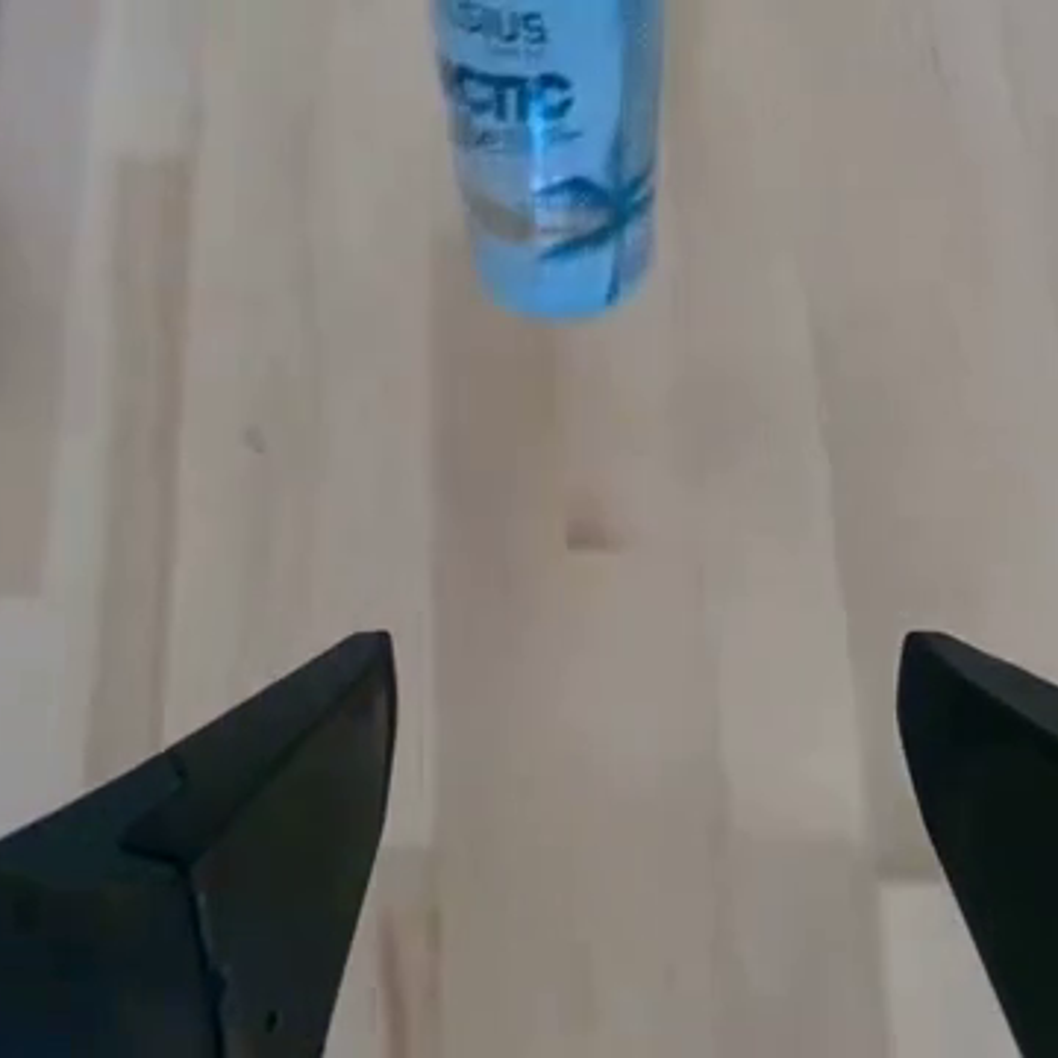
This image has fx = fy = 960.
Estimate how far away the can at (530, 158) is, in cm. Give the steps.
Real size: about 5.1 cm
Endpoints: (456, 158), (656, 158)
Apparent size = 656 - 456 = 200 px
Depth = focal length * real size / apparent size = 960 * 5.1 / 200 = 24.5 cm
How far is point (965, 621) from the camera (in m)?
0.33
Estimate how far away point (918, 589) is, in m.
0.33
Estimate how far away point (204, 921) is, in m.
0.06
